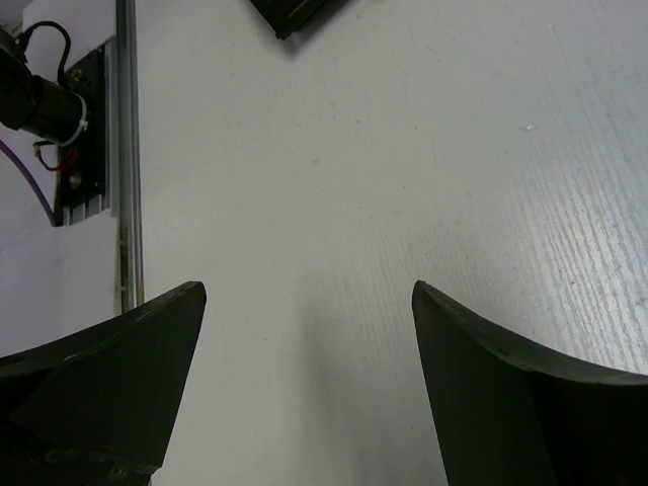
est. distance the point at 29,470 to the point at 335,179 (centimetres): 25.9
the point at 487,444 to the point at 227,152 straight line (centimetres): 33.0
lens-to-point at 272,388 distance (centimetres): 29.4
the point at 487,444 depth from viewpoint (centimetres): 8.5
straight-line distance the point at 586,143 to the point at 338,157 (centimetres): 16.1
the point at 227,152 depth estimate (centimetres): 36.1
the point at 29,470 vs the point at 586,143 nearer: point at 29,470
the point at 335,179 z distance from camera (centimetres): 30.2
